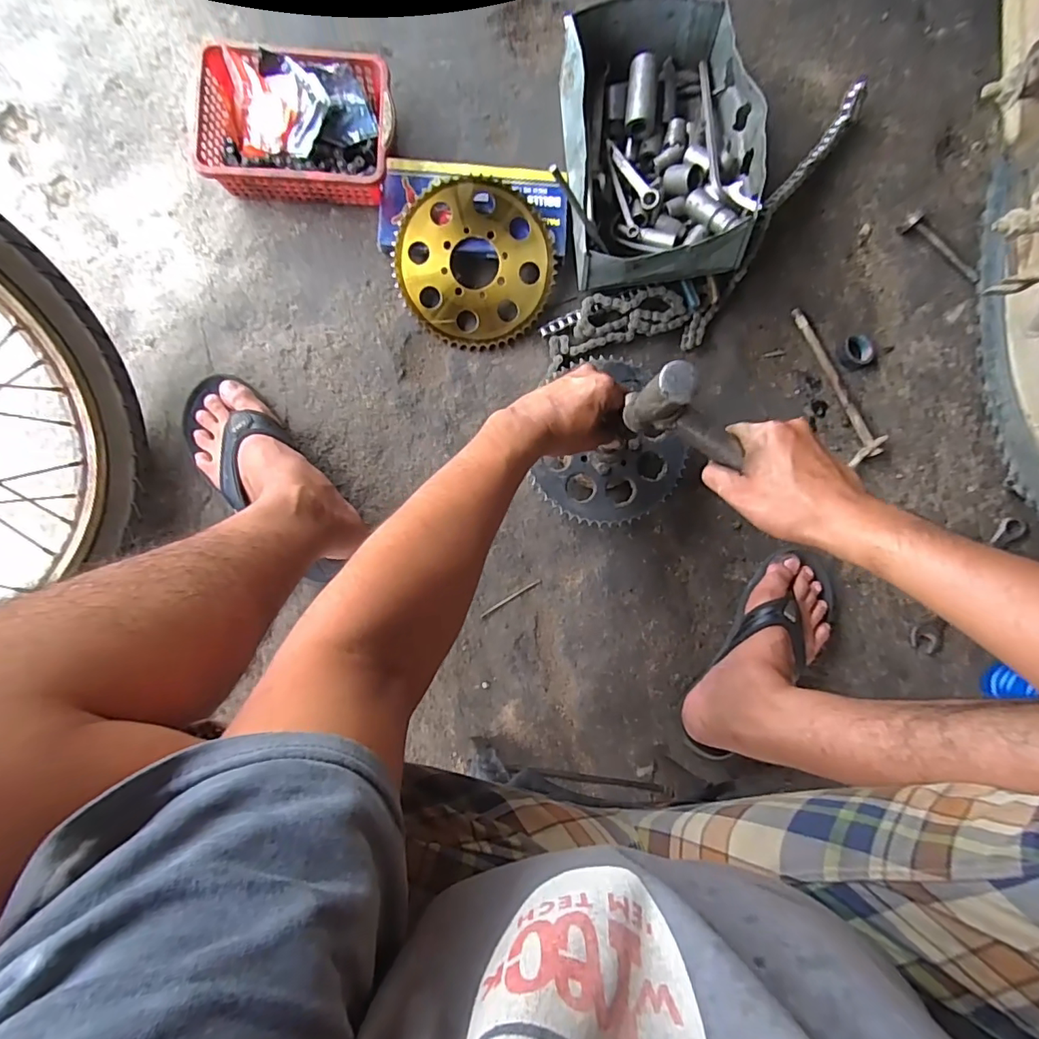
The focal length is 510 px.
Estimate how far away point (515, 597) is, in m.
0.669
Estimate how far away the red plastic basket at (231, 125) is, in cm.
64.5
